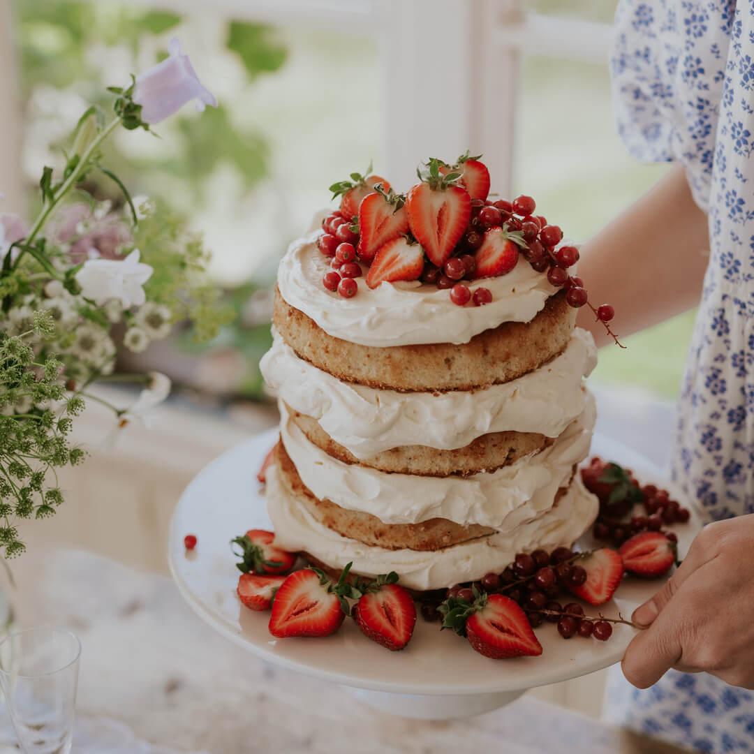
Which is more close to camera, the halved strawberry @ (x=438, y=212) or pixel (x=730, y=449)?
Should be the halved strawberry @ (x=438, y=212).
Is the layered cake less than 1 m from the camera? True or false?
True
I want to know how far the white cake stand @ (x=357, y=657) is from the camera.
It's about 0.796 m away.
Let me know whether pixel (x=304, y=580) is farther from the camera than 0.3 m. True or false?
True
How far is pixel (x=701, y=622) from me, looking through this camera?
Somewhere near 0.772 m.
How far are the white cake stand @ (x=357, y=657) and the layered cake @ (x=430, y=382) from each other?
It comes to 0.154 m.
